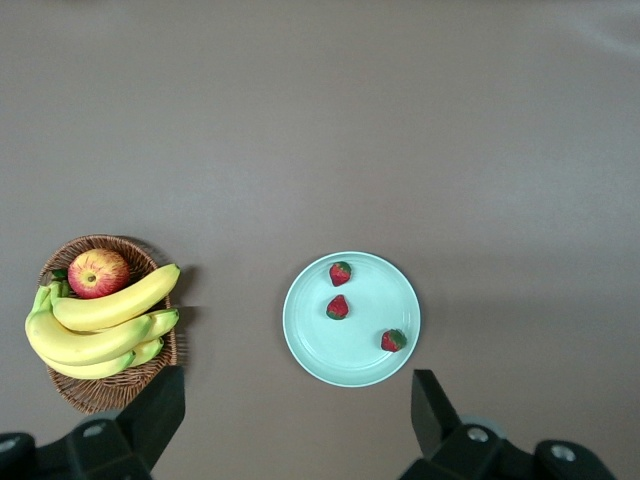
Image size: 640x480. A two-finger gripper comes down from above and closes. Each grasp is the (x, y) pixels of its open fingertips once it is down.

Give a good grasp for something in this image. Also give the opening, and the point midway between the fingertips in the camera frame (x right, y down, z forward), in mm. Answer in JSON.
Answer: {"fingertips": [[320, 304], [354, 306]], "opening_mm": 50, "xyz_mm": [22, 91, 577]}

